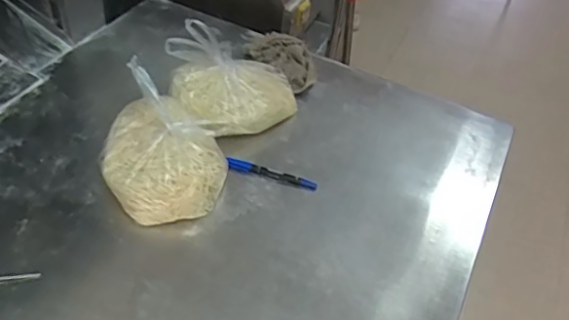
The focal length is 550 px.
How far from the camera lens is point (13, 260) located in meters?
0.67

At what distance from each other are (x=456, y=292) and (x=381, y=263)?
102mm

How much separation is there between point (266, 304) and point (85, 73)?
56.8cm

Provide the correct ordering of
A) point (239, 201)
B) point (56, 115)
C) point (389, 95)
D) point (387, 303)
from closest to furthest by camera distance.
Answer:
point (387, 303), point (239, 201), point (56, 115), point (389, 95)

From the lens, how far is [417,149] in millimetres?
895

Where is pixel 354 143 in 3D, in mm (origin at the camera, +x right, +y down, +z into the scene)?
(113, -26, 889)

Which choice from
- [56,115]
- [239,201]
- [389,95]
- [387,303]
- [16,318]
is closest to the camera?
[16,318]

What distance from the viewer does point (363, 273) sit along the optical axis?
705 millimetres

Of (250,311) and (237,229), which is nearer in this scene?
(250,311)

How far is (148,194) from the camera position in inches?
28.04

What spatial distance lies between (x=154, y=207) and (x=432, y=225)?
390 mm

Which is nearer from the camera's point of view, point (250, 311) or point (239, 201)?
point (250, 311)

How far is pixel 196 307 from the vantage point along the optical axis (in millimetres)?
648

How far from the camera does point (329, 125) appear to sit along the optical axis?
919mm

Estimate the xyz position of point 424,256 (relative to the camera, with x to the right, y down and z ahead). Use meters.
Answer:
(0.190, 0.130, 0.745)

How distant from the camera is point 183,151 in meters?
0.73

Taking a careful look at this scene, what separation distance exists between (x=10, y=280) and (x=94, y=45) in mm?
500

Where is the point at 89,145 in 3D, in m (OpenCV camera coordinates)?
(-0.293, -0.021, 0.821)

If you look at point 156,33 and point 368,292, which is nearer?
point 368,292

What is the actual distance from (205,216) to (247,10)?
62.1 cm

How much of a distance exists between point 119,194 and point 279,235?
0.719 feet

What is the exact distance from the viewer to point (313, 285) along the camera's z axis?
0.69 meters

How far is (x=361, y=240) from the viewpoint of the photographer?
2.448 feet
